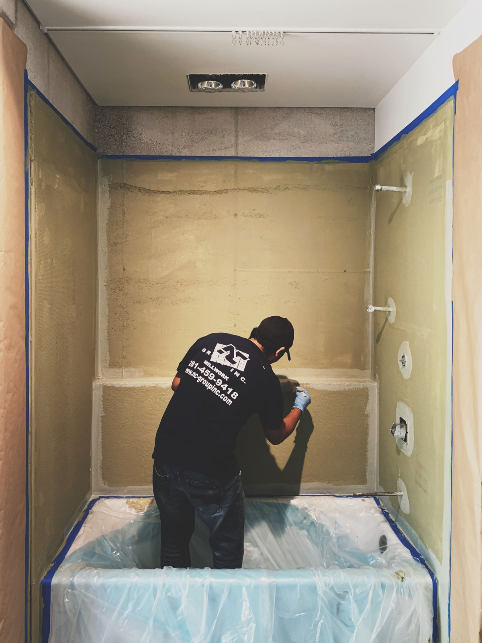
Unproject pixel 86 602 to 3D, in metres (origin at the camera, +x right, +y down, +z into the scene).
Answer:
(-0.57, 1.03, 1.61)

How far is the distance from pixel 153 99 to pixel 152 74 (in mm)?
263

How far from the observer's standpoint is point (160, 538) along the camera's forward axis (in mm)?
1984

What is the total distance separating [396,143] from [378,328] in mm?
905

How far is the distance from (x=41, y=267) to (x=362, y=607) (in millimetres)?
1732

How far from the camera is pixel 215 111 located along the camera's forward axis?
229cm

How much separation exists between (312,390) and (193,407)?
2.71ft

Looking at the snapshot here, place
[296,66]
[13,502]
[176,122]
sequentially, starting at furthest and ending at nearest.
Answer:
[176,122], [296,66], [13,502]

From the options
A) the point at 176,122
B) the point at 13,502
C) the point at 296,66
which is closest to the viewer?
the point at 13,502

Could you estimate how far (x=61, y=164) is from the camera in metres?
1.82

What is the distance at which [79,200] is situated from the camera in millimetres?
2045

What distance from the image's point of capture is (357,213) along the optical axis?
7.73 feet

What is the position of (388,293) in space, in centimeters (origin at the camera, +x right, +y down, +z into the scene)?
(72, -14, 215)

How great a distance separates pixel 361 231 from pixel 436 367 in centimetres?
99

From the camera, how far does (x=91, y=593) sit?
1.61m

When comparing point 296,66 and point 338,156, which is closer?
point 296,66

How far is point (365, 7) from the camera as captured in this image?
4.84ft

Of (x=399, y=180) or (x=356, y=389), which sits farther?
(x=356, y=389)

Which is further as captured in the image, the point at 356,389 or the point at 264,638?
the point at 356,389

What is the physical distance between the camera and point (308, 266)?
236cm

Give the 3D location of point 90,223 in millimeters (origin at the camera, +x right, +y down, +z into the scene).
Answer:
(-759, -495, 2211)

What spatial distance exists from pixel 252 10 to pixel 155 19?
0.34 metres

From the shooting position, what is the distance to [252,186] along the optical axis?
2330 millimetres
